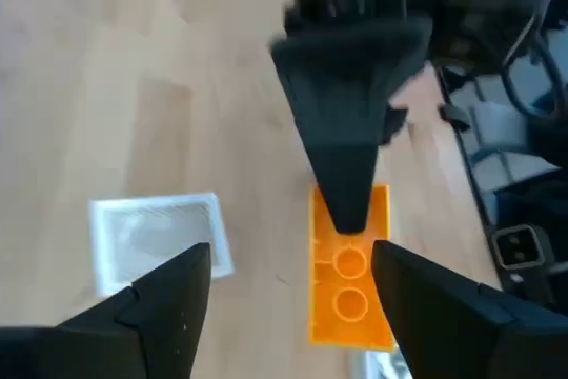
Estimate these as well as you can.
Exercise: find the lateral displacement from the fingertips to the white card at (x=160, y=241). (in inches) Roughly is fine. Close to 3 inches left.
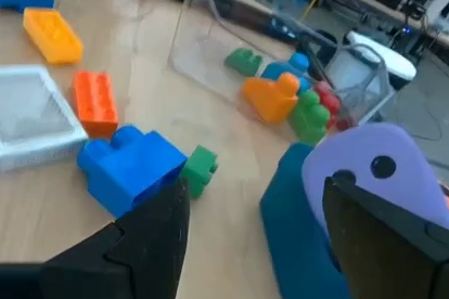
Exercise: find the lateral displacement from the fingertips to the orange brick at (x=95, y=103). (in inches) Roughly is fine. Close to 5 inches left.
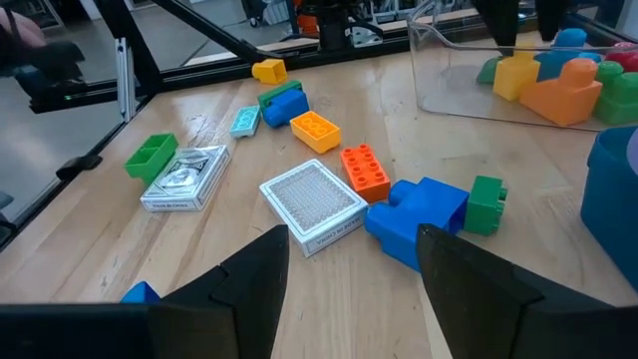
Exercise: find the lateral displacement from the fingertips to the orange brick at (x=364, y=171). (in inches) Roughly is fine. Close to 1 inch right.
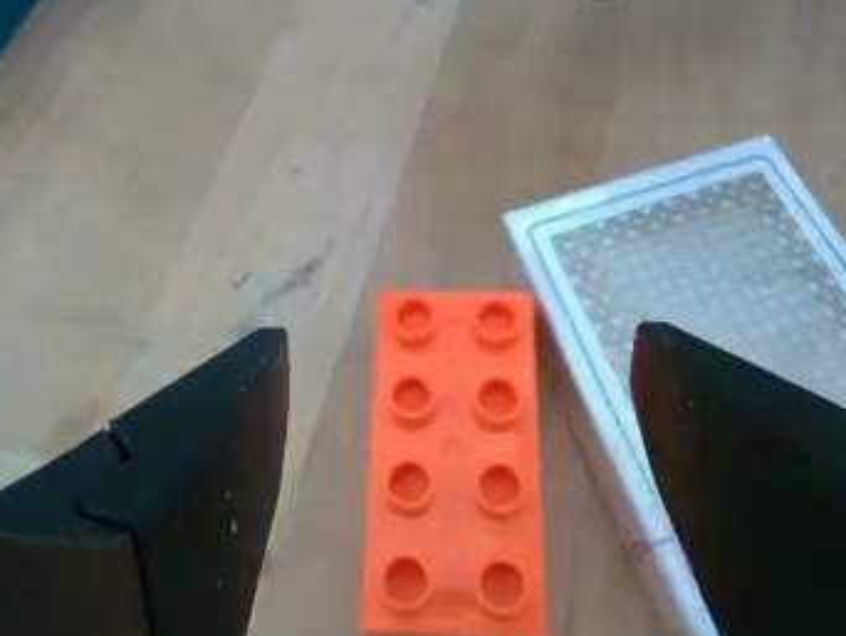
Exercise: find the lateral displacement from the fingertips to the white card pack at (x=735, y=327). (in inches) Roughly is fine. Close to 2 inches right.
